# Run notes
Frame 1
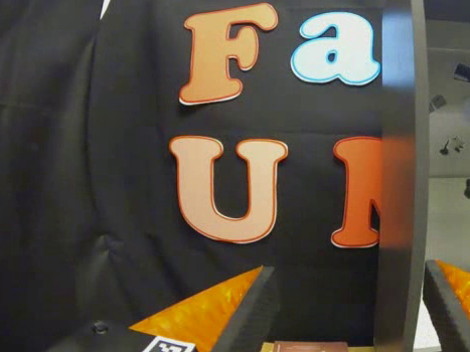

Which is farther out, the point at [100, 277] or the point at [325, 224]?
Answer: point at [100, 277]
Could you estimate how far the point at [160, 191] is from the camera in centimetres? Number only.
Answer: 90.3
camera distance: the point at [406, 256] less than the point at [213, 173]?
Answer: yes
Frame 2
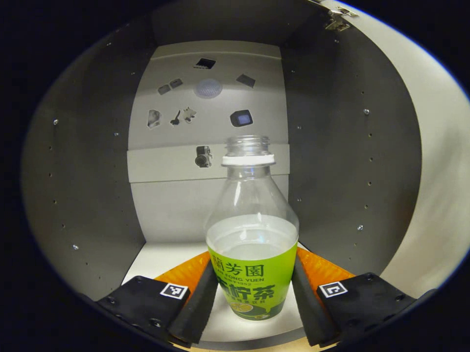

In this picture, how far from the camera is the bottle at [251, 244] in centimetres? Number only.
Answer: 8.2
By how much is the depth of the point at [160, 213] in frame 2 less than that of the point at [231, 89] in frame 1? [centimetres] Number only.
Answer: 49.9
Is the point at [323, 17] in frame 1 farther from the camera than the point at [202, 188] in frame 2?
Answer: yes
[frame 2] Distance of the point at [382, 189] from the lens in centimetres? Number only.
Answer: 11.0
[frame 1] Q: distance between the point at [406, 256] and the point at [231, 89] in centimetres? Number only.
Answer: 62.6
